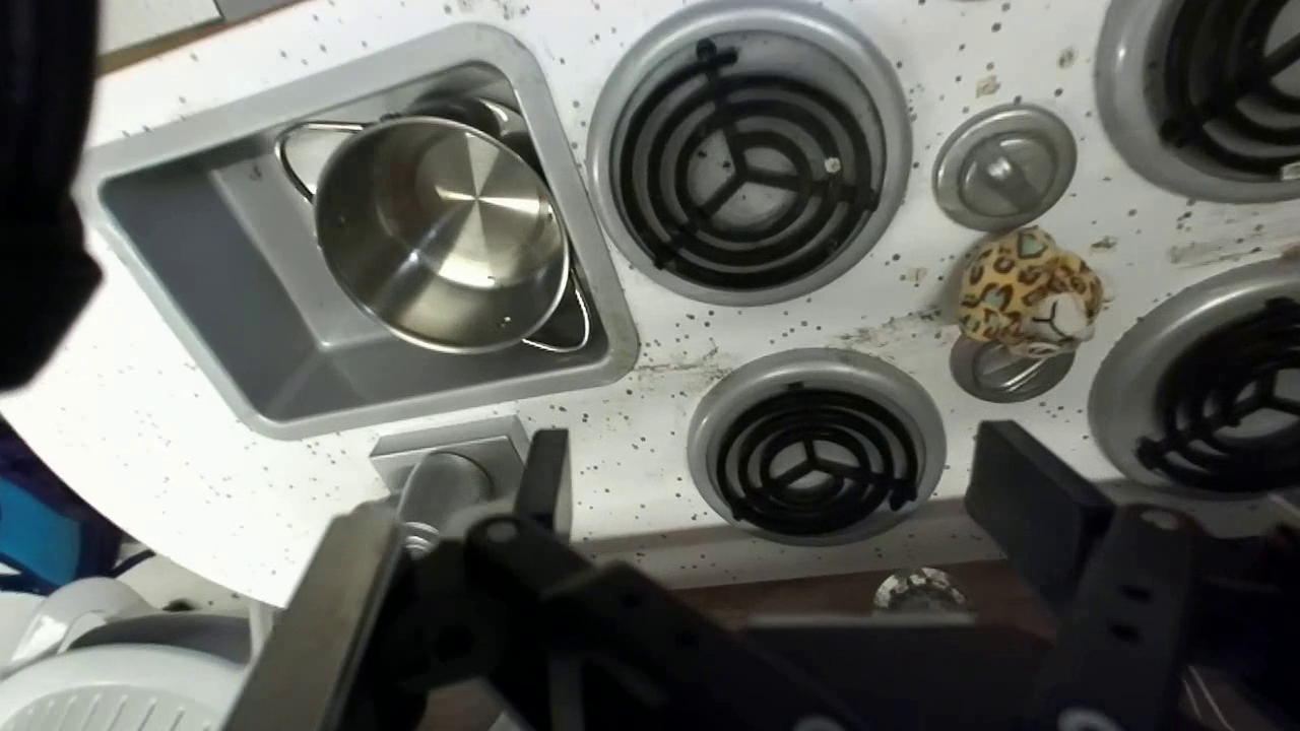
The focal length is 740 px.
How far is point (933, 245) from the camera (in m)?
0.330
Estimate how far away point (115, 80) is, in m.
0.339
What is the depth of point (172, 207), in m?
0.402
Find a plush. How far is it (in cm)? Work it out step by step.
Location: (1025, 294)
Opposite edges: (1007, 352), (1049, 233)
Apparent size = √((1049 - 1007)² + (352 - 233)²) = 126 px
Physical size ≈ 5.5 cm
Depth = focal length × physical size / apparent size = 740 × 5.5 / 126 = 32.3 cm
